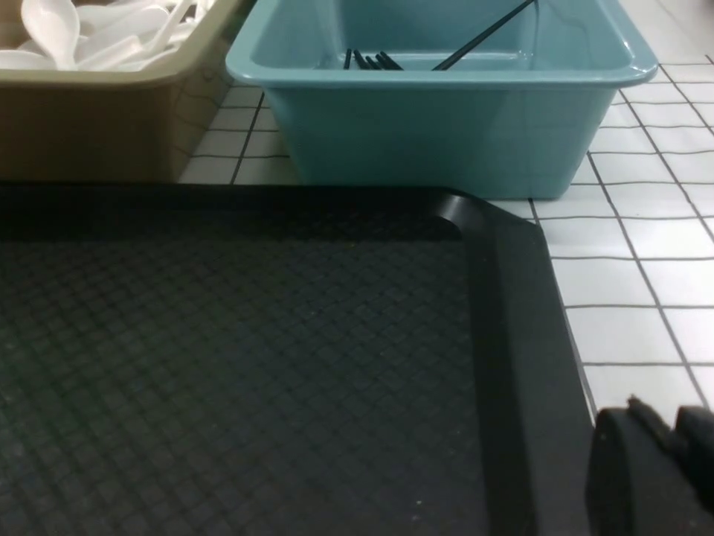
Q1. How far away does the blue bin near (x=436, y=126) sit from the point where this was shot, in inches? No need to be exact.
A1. 15 in

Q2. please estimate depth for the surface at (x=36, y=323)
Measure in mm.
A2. 352 mm

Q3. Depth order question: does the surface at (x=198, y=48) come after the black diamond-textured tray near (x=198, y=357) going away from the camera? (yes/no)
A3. yes

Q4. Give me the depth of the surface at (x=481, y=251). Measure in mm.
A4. 368 mm

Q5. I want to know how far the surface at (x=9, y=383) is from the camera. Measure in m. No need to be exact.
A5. 0.32 m

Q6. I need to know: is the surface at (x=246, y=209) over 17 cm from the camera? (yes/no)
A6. yes

